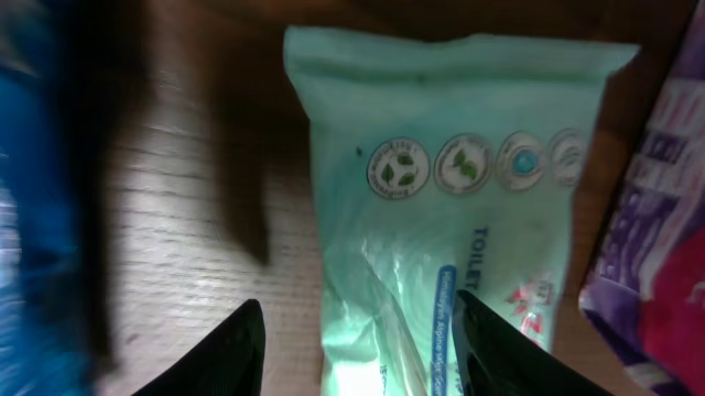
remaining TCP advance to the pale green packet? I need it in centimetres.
Approx. 3.1 centimeters.
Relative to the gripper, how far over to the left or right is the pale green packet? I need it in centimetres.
3.0 centimeters right.
